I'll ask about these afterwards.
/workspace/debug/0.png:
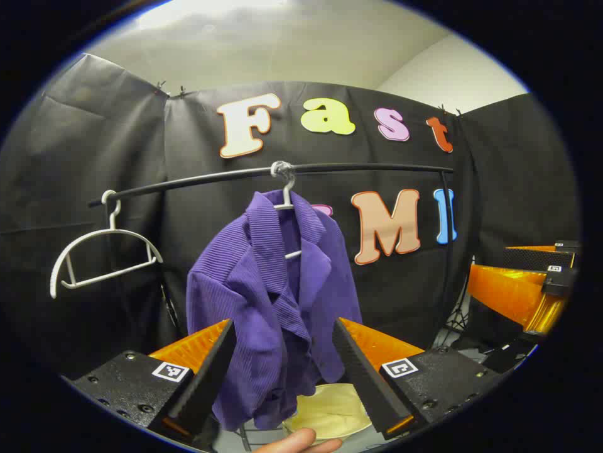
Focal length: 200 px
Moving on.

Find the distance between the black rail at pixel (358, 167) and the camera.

~37.6 centimeters.

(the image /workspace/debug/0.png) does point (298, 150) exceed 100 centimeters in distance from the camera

No.

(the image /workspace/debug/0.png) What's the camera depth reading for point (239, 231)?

~24.3 centimeters.

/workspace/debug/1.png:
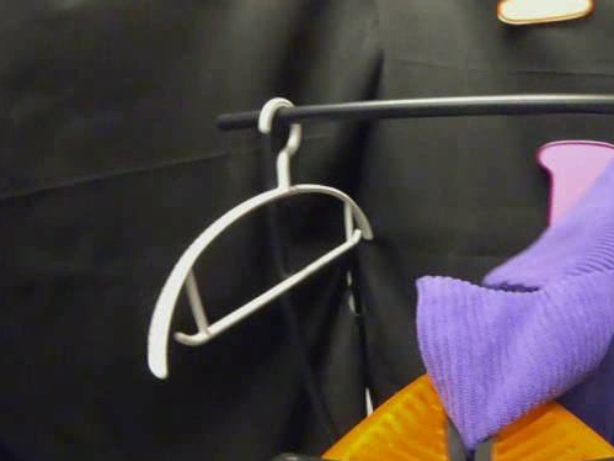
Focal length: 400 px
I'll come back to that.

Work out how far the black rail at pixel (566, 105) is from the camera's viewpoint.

~22.2 centimeters.

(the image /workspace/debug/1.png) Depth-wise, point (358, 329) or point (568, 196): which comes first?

Point (568, 196).

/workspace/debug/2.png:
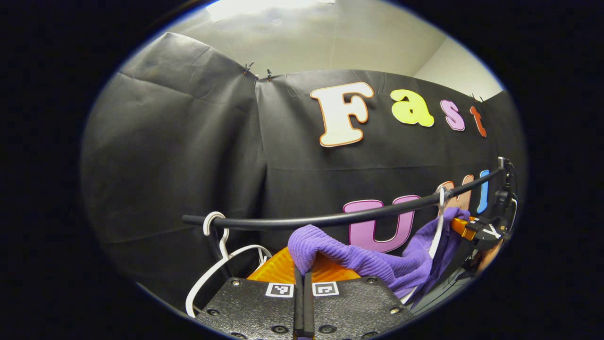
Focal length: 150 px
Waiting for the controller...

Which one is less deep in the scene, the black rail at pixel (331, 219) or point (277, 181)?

The black rail at pixel (331, 219).

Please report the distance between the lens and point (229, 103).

~41.7 centimeters.

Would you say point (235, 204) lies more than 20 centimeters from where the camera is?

Yes.

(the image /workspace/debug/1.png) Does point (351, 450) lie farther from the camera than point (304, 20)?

No.

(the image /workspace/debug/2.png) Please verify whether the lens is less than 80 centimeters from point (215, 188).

Yes.

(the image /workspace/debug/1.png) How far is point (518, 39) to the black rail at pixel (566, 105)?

~41.6 centimeters.

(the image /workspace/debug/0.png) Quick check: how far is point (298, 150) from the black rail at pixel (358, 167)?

~39.6 centimeters.

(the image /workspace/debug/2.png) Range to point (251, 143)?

~49.2 centimeters.

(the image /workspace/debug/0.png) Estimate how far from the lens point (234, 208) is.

~67.1 centimeters.

